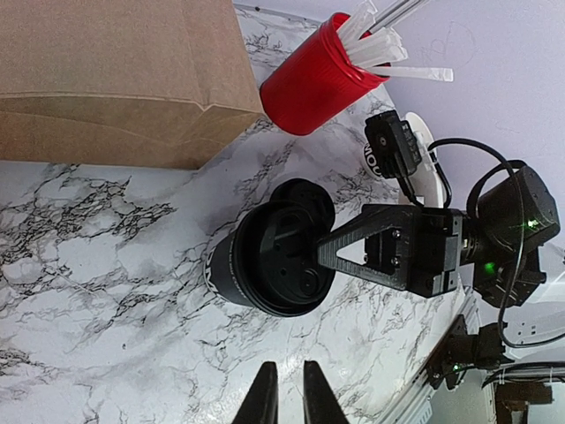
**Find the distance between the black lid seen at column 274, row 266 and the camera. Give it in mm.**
~198 mm

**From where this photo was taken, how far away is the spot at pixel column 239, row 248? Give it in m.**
~0.199 m

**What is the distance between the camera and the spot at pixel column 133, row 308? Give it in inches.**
~9.5 in

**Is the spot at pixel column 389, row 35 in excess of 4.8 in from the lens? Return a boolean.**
True

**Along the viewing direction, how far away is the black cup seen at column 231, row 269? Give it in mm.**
~200 mm

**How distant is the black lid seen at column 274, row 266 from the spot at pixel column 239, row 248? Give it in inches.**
~1.0 in

